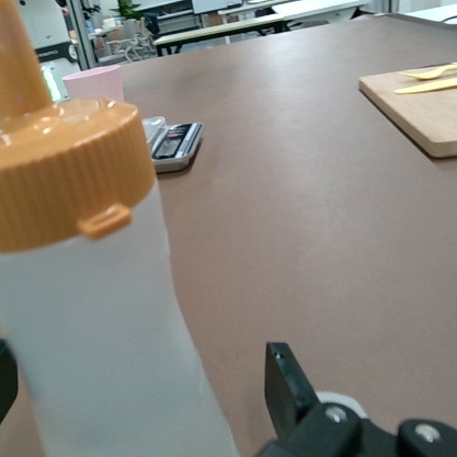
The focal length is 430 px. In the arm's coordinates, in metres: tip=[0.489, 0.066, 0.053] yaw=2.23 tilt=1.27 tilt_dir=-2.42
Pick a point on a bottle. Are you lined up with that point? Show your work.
Bottle: at (44, 193)
Where the gripper would land if lowered straight down: (176, 447)
Gap right in the image: about 0.007 m (measured parallel to the ground, though from here the point appears left of the landing spot)
Gap up in the image: about -0.053 m (measured parallel to the ground, though from here the point appears above the landing spot)
Image right, in the arm's axes = (cos(yaw), sin(yaw)) = (cos(2.23), sin(2.23)) = (-0.612, 0.790)
Image up, in the arm's axes = (-sin(yaw), cos(yaw)) = (-0.790, -0.612)
Move = gap right * image right + gap up * image up = 0.007 * (-0.612, 0.790) + (-0.053) * (-0.790, -0.612) = (0.038, 0.038) m
Target = tip + move = (0.489, 0.066) + (0.038, 0.038) = (0.527, 0.104) m
Distance to move = sqrt(0.038^2 + 0.038^2) = 0.054 m
Lined up (within 0.02 m)? 0.054 >= 0.02, so no
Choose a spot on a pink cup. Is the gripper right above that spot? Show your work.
Pink cup: at (98, 81)
Where the gripper would land if lowered straight down: (176, 447)
Gap right in the image: about -0.065 m
Gap up in the image: about 0.404 m
Image right, in the arm's axes = (cos(yaw), sin(yaw)) = (cos(2.23), sin(2.23)) = (-0.612, 0.790)
Image up, in the arm's axes = (-sin(yaw), cos(yaw)) = (-0.790, -0.612)
Move = gap right * image right + gap up * image up = -0.065 * (-0.612, 0.790) + 0.404 * (-0.790, -0.612) = (-0.279, -0.299) m
Target = tip + move = (0.489, 0.066) + (-0.279, -0.299) = (0.210, -0.233) m
Distance to move = sqrt((-0.279)^2 + (-0.299)^2) = 0.409 m
Lined up (within 0.02 m)? 0.409 >= 0.02, so no
